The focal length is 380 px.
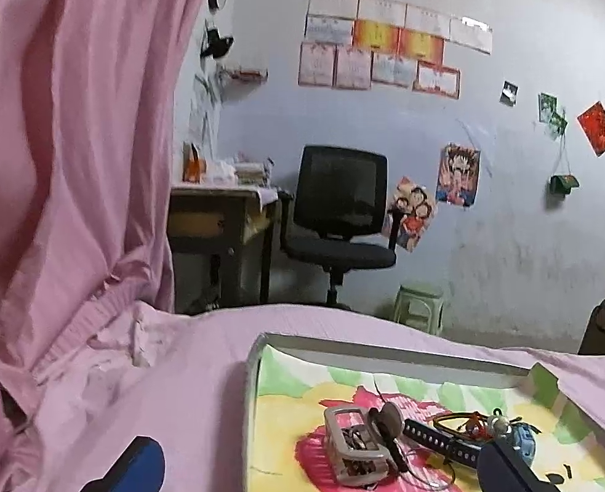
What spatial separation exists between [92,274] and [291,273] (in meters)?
1.536

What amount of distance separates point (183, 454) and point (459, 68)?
239.5 centimetres

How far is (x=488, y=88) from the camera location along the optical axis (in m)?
2.003

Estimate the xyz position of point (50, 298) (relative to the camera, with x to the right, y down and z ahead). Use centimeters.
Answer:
(-43.4, 6.4, 54.4)

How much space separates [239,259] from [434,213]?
4.810ft

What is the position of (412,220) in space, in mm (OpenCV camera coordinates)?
(621, -163, 2121)

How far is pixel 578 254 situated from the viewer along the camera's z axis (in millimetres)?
2101

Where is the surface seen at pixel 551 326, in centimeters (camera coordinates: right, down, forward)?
(171.6, 46.9, 217.3)

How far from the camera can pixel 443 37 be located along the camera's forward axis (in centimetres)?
197.1

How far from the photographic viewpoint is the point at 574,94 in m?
1.968

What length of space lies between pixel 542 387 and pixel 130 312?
2.415ft

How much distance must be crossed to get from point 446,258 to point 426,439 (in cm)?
203.4

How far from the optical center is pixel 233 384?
12.79 inches

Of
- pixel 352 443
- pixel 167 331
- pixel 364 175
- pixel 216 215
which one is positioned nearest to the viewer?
pixel 352 443

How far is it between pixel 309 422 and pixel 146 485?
8.33 inches

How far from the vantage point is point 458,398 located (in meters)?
0.352

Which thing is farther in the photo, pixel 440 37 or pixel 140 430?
pixel 440 37

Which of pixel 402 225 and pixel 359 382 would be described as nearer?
pixel 359 382

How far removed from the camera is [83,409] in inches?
17.01

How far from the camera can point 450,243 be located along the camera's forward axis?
2130mm

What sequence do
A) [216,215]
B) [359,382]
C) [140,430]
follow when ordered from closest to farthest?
[140,430] < [359,382] < [216,215]

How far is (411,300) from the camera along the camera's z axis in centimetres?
192.5

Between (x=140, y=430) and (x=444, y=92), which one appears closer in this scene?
(x=140, y=430)
